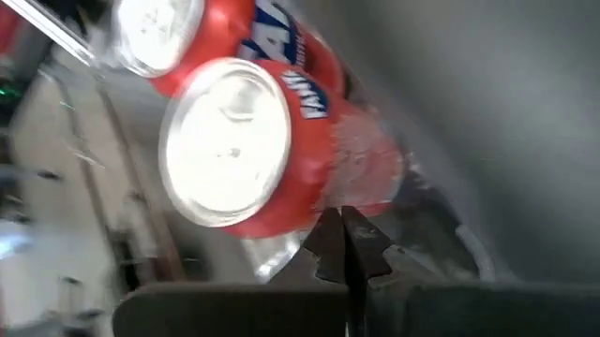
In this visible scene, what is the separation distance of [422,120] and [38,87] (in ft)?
2.011

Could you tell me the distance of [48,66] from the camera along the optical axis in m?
0.485

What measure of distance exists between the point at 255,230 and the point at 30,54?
2.038ft

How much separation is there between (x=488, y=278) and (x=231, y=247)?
19.0 centimetres

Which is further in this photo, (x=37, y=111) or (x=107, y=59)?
(x=37, y=111)

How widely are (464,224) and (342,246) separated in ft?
0.413

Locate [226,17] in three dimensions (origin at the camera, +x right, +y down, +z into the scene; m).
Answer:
(-0.030, -0.058, 0.114)

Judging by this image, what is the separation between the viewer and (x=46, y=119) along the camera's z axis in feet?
1.570

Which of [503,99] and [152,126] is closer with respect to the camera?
[503,99]

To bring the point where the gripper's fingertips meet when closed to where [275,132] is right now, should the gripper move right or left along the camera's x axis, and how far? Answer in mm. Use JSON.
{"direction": "left", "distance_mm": 19}

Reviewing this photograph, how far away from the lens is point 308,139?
0.085 meters

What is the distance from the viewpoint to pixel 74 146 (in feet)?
1.390

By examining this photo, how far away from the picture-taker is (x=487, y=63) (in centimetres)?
17.0

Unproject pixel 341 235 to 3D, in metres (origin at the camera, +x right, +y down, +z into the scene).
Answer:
(0.010, 0.017, 0.082)

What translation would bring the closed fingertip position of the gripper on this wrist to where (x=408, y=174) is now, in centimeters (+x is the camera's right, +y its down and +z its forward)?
(5.4, -1.7, 7.9)

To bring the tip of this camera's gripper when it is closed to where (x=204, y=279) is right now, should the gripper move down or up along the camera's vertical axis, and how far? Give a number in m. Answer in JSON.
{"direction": "down", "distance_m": 0.080}

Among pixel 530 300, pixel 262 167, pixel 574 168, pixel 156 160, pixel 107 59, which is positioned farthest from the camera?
pixel 107 59

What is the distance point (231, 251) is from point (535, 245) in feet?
0.698

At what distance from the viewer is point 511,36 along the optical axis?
16.5 cm

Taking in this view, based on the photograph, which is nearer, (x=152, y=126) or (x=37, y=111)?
(x=152, y=126)

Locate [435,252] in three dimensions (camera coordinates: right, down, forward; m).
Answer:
(0.077, 0.047, 0.178)

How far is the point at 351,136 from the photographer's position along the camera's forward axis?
104 millimetres

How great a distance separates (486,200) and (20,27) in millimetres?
683

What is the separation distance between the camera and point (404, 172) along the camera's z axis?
190mm

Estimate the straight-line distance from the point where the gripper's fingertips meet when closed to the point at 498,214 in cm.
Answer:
10.8

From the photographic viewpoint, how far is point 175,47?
0.113 metres

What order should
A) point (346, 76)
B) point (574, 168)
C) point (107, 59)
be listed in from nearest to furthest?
point (574, 168), point (346, 76), point (107, 59)
